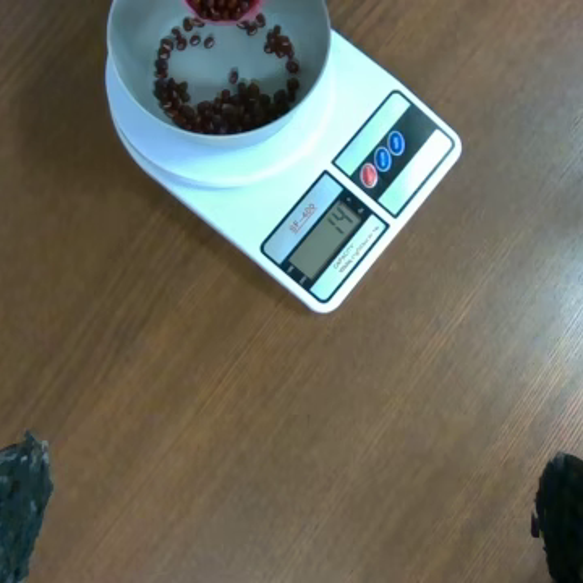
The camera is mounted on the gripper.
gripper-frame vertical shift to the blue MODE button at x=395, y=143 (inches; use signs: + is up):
0.3
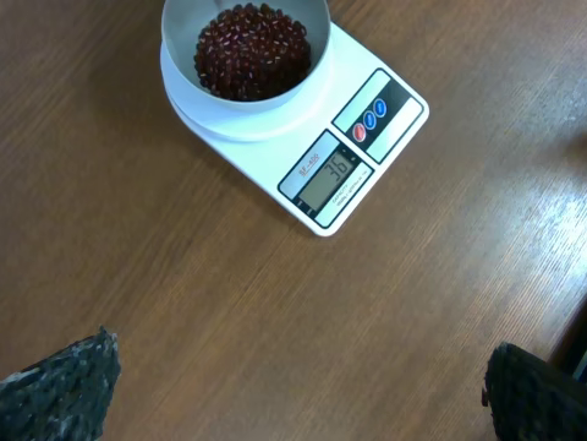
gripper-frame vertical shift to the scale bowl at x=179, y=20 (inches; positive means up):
3.0
